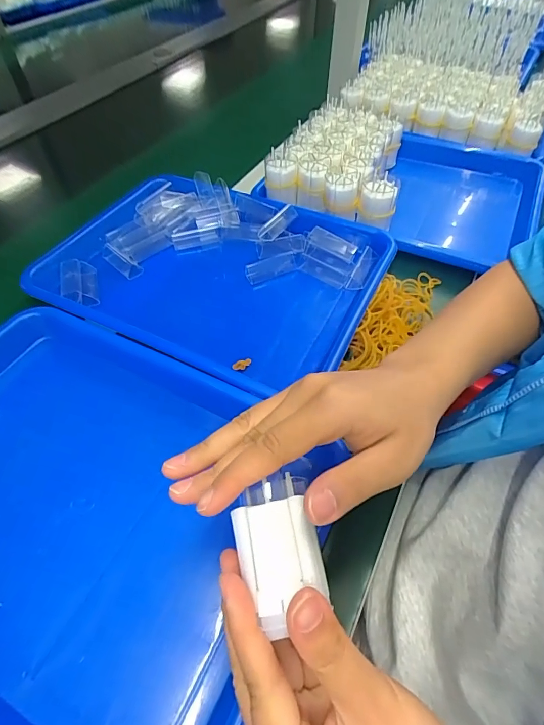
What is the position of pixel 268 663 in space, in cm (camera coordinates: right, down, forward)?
(-0.2, 12.1, 16.0)

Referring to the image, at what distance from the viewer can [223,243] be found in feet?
1.54

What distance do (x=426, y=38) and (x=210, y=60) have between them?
61.2cm

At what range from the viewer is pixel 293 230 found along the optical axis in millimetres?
456

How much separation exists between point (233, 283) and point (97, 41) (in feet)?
4.34

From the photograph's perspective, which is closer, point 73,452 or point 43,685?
point 43,685

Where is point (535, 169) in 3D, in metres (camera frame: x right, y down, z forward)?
(0.350, -0.257, 0.529)

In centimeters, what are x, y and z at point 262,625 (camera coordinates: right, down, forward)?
(-0.4, 11.1, 16.9)

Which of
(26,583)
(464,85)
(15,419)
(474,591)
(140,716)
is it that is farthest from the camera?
(464,85)

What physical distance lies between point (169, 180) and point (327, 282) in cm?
24.8

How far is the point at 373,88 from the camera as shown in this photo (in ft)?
1.99

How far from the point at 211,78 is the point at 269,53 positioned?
27.8 cm

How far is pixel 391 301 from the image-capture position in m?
0.39

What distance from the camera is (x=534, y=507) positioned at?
26.1 centimetres

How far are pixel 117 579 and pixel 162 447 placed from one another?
3.75 inches

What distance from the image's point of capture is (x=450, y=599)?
0.32 meters

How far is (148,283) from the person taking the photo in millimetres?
436

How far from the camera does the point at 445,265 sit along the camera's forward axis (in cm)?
46.1

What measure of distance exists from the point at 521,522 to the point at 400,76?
662 mm

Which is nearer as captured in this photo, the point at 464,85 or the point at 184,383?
the point at 184,383

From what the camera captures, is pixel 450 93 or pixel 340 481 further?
pixel 450 93

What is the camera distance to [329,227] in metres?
0.45

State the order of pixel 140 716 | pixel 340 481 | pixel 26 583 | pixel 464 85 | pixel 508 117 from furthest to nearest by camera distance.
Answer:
pixel 464 85 > pixel 508 117 > pixel 26 583 > pixel 140 716 > pixel 340 481
